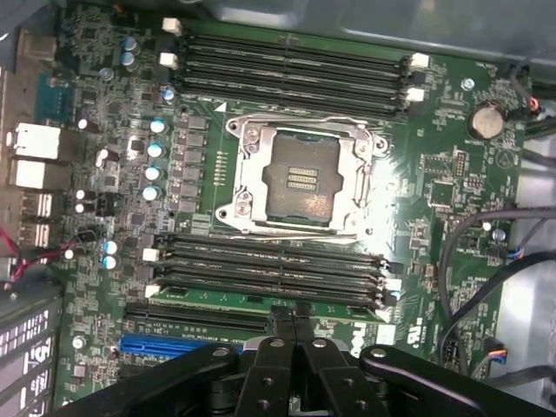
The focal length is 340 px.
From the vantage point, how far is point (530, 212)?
0.184 meters

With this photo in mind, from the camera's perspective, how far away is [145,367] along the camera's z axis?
0.726 feet

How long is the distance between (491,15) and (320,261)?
0.164 meters

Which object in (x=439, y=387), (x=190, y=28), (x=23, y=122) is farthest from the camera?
(x=190, y=28)

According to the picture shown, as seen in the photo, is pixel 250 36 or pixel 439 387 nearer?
pixel 439 387

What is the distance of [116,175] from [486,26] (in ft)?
0.765

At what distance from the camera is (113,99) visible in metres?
0.214

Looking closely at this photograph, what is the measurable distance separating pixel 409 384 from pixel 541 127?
0.227m

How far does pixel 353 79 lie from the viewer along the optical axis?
21.5 cm

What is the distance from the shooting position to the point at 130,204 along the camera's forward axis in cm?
21.7

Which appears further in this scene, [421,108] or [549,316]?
[549,316]

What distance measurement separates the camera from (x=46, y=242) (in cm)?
20.1

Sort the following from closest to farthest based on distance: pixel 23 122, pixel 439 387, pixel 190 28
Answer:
pixel 439 387, pixel 23 122, pixel 190 28

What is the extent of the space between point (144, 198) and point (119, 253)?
39 mm

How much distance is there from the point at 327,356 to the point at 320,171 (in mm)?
137

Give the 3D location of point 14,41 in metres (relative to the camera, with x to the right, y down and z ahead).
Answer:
(-0.139, -0.091, 0.179)

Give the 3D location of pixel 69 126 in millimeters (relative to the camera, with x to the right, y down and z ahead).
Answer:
(-130, -54, 212)

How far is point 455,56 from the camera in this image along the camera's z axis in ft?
0.725

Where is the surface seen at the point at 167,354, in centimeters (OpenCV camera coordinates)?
(-6.9, 8.9, 21.4)

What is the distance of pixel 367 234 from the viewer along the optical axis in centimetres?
22.2

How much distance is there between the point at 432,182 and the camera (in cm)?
22.4

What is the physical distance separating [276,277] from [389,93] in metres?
0.138

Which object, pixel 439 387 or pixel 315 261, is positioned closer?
pixel 439 387
